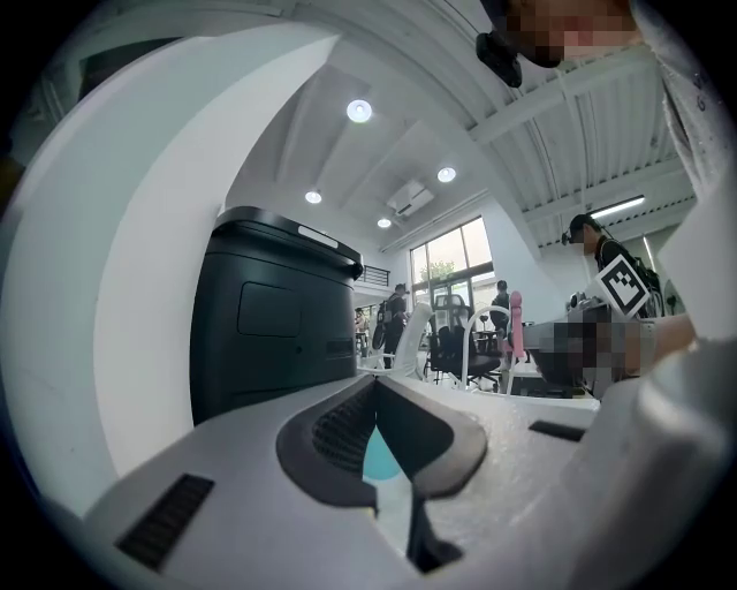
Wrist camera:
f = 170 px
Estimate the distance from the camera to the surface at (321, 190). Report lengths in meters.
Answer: Around 4.9 m
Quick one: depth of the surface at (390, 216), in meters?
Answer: Around 6.0 m
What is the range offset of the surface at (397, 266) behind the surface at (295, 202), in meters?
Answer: Around 2.1 m
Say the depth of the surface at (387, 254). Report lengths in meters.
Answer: Around 7.4 m
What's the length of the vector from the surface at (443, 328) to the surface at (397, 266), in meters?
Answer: Around 5.6 m
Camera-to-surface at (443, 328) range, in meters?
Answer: Around 1.7 m
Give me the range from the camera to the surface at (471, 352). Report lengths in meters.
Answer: Around 1.5 m
